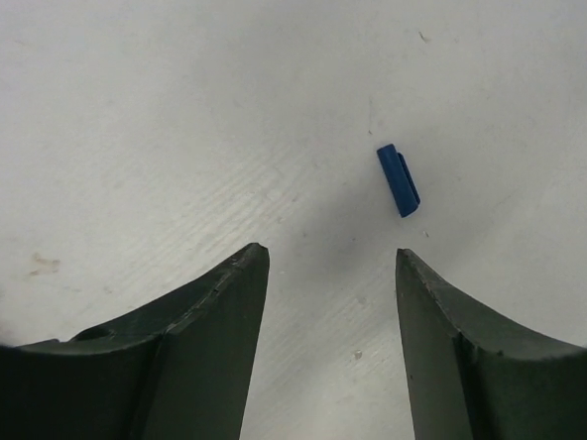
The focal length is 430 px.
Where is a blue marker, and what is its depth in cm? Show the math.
Pixel: (391, 158)
Edges: (387, 146), (412, 212)
Apparent size = √((412 − 387)² + (212 − 146)²) = 71 px
Actual size ≈ 4.0 cm
Distance from the camera = focal length × actual size ÷ apparent size = 430 × 4.0 ÷ 71 = 24.2 cm
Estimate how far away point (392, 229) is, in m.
0.250
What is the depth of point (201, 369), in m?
0.084
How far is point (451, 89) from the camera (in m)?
0.251
